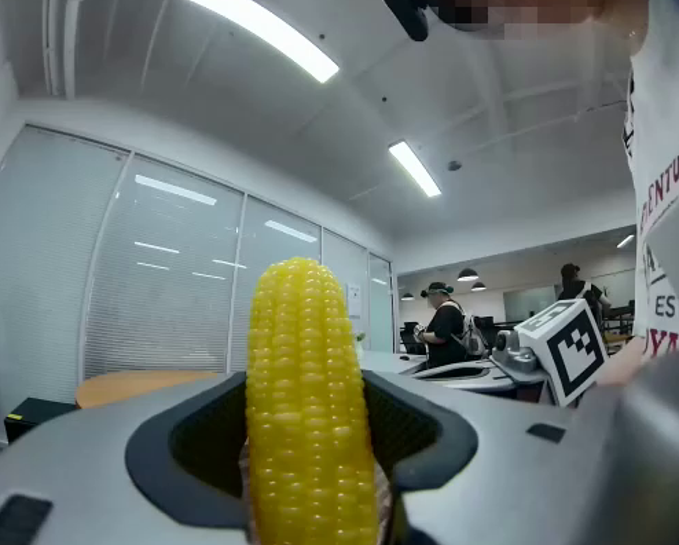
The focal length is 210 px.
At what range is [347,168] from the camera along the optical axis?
305.6 cm

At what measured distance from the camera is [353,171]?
3.111 meters

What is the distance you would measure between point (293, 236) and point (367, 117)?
1813mm

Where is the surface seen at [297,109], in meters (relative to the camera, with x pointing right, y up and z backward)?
(-0.439, 1.977, -2.089)

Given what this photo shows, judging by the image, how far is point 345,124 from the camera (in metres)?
2.376

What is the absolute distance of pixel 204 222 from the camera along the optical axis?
57.79 inches

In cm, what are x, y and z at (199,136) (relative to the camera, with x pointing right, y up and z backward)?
(-128.0, 131.9, -148.6)

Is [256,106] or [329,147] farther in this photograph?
[329,147]

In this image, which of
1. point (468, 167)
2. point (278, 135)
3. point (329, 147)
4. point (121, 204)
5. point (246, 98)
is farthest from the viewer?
point (468, 167)

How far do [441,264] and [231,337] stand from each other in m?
3.465

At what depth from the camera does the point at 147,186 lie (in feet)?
3.650

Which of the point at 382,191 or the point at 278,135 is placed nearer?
the point at 278,135

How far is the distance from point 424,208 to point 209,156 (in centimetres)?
368.4

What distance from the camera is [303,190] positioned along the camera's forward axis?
248.7 centimetres

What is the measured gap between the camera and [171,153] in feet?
4.150

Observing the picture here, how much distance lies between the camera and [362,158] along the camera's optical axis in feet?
9.518

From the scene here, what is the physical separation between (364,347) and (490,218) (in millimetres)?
2987

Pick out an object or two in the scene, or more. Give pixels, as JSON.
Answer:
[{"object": "corn cob", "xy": [307, 434]}]
